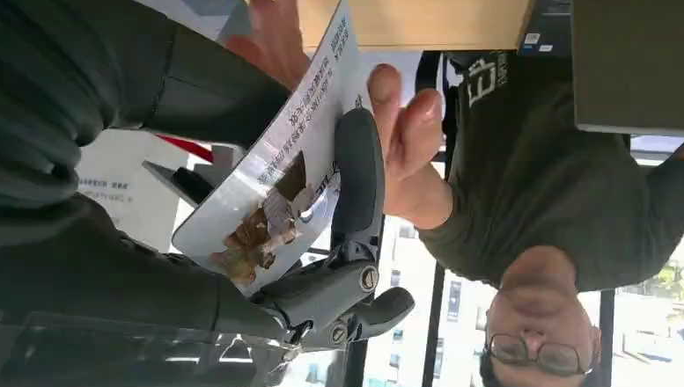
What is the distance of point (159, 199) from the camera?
123.96 inches

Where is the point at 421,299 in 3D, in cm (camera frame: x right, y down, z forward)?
(67.6, 90.6, 325.1)

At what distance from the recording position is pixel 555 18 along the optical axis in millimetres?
502

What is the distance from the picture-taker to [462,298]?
10.496 ft

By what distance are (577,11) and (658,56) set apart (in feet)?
0.202

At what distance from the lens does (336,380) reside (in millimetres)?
3159

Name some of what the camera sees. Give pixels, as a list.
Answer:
- card [273, 177]

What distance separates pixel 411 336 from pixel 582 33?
3264 mm

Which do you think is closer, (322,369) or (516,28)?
(516,28)

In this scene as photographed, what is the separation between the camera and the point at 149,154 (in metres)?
3.194

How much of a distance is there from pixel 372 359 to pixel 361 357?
0.323 ft

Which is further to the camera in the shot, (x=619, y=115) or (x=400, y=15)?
(x=400, y=15)

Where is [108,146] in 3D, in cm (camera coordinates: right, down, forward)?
(-197.7, -40.0, 320.4)

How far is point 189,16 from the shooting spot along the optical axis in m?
2.022

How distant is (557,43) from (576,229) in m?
0.305

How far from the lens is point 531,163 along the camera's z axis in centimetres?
69.1

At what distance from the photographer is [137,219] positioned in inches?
123.20

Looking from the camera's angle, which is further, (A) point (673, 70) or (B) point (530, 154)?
(B) point (530, 154)
